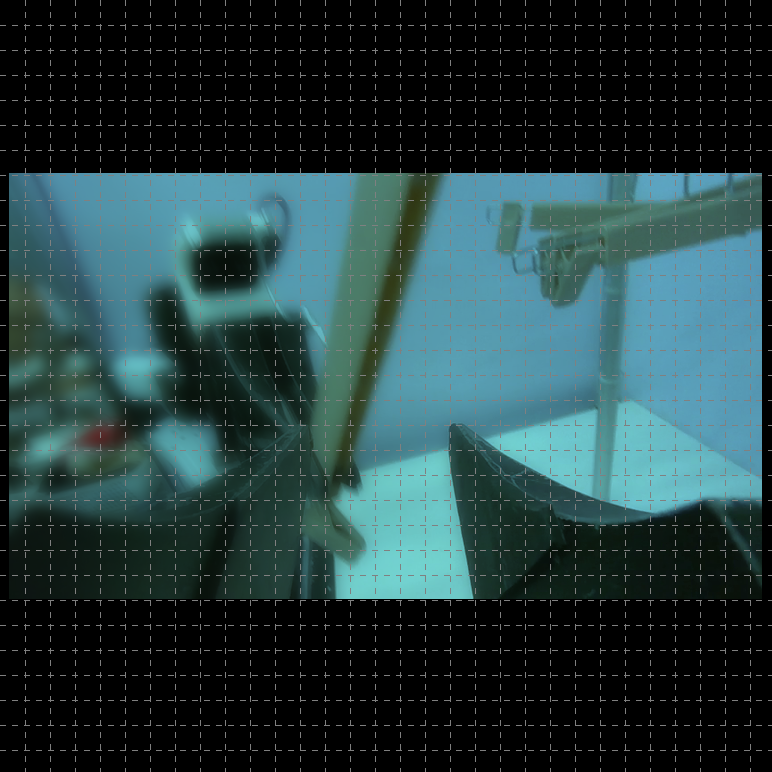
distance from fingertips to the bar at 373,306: 1.9 inches
